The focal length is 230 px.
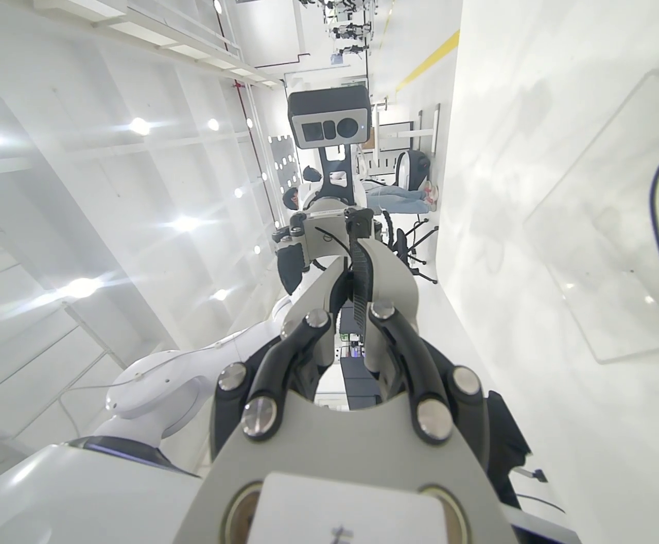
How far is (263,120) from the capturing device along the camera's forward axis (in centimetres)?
657.4

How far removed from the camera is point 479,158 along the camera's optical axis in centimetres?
29.4

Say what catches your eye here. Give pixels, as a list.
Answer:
- zip tie (335,240)
- clear sheet (591,233)

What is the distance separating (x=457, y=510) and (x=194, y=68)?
7.17 metres

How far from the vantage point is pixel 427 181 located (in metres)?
2.62

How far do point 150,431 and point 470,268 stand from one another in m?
0.56

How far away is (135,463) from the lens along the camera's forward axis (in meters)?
0.30

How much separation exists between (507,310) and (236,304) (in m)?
6.27

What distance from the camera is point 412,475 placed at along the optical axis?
0.05 meters

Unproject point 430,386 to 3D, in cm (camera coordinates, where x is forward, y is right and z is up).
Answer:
(6.4, 2.3, -3.7)

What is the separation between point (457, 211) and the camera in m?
0.36

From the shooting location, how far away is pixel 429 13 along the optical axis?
2.45 m

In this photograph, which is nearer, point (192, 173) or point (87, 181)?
point (87, 181)

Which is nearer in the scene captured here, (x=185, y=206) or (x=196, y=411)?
(x=196, y=411)

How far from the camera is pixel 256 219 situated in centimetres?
636.3

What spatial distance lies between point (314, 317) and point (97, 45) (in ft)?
19.70

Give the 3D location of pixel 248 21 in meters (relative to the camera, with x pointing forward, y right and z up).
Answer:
(5.587, -2.448, 5.665)

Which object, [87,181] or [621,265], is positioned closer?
[621,265]
